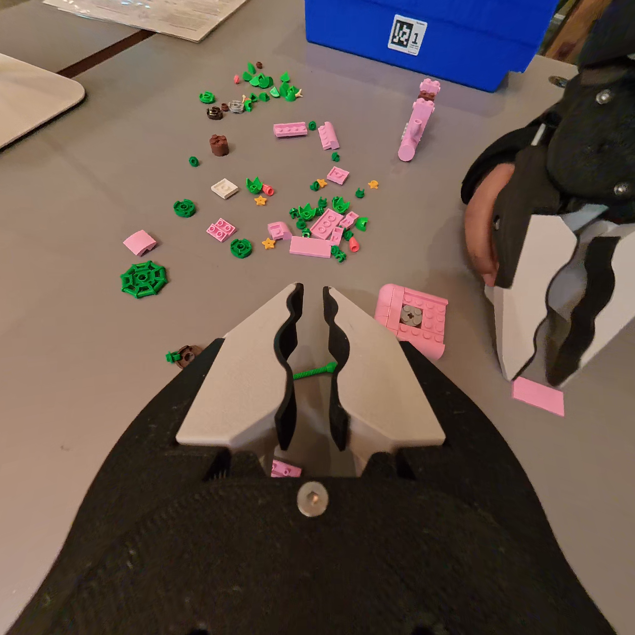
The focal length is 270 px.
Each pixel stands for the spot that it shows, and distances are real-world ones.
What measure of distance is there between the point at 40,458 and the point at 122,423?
39 mm

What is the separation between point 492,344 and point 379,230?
12.4 cm

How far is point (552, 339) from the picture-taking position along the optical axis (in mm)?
196

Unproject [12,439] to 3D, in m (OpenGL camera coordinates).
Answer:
(-0.160, -0.064, -0.140)

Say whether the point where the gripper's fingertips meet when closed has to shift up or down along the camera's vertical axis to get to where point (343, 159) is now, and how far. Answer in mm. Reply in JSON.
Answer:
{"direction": "up", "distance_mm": 144}

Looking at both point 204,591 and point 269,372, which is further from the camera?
point 269,372

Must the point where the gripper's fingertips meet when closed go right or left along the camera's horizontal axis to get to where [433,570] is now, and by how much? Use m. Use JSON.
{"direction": "right", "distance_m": 0.018}

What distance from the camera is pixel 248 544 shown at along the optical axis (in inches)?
1.75

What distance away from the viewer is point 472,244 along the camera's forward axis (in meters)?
0.186

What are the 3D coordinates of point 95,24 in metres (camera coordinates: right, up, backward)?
(-0.285, 0.375, -0.341)

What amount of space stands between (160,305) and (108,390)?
0.059 meters

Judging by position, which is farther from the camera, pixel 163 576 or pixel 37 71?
pixel 37 71

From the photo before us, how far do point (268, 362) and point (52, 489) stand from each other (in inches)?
5.64

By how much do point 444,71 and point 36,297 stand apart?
0.501m

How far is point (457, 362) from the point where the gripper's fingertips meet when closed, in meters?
0.110

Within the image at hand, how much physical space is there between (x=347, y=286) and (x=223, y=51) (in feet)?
1.224

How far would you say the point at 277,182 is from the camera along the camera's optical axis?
244mm

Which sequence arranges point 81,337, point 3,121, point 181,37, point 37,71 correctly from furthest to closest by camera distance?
point 181,37 → point 37,71 → point 3,121 → point 81,337

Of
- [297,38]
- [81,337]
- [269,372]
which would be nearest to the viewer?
[269,372]

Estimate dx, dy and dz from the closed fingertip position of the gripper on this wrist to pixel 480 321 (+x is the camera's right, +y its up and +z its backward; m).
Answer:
(0.121, -0.017, -0.045)

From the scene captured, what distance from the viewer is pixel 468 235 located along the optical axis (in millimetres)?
190

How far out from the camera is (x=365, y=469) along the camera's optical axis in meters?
0.058

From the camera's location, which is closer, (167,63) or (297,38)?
(167,63)

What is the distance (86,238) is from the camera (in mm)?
199

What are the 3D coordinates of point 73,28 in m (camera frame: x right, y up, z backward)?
(-0.304, 0.360, -0.332)

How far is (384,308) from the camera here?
0.612ft

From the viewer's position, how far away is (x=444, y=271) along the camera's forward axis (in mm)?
216
